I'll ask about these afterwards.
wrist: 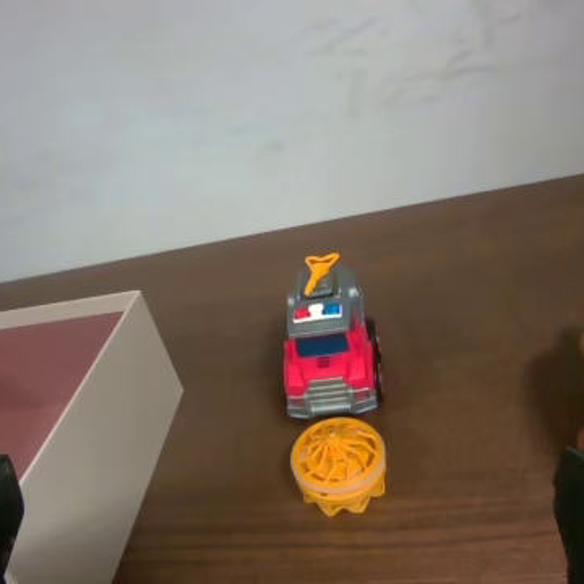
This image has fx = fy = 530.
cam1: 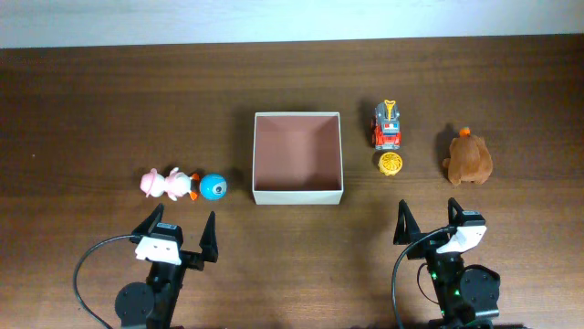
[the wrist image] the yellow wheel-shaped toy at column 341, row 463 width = 49 millimetres
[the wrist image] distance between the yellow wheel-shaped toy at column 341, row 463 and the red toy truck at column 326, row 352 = 70 millimetres
